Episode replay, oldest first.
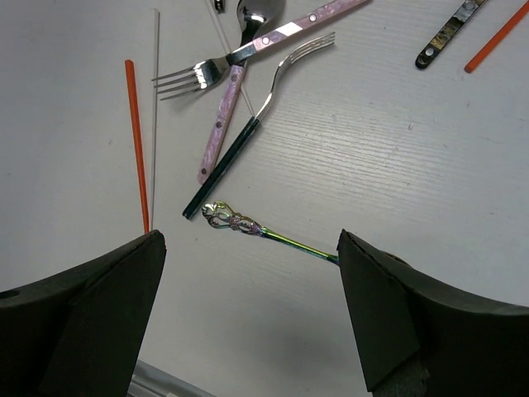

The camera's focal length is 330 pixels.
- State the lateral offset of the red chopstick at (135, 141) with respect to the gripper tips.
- 12.8 cm to the left, roughly.
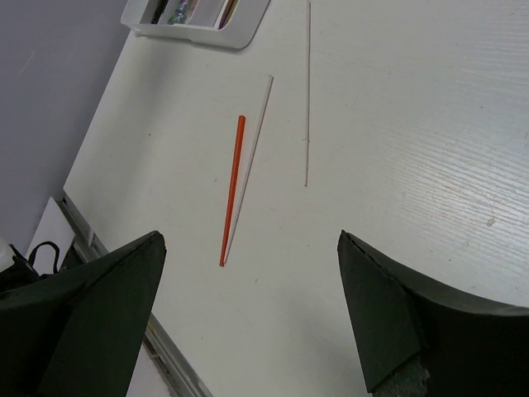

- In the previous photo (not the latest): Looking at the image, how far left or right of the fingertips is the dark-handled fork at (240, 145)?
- It's 1.7 cm to the left.
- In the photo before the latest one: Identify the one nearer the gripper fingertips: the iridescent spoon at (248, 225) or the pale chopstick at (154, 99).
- The iridescent spoon sits closer.
